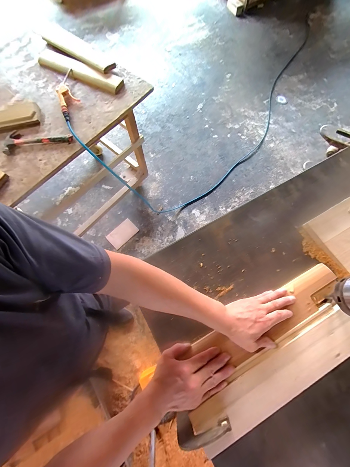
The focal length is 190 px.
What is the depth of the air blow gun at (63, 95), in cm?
85.4
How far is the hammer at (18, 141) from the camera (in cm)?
80.3
